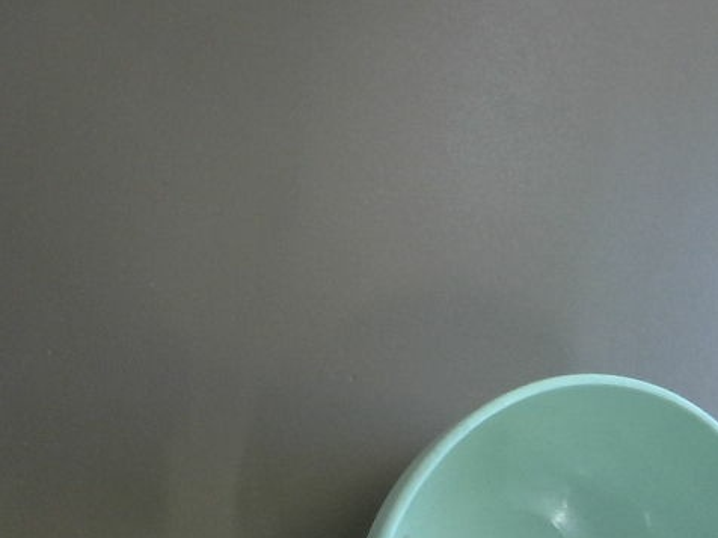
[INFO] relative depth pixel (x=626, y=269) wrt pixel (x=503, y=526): 4.1 centimeters
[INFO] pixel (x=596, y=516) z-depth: 22.4 centimeters
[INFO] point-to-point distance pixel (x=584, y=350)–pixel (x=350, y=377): 8.8 centimeters
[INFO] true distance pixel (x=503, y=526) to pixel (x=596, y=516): 3.2 centimeters
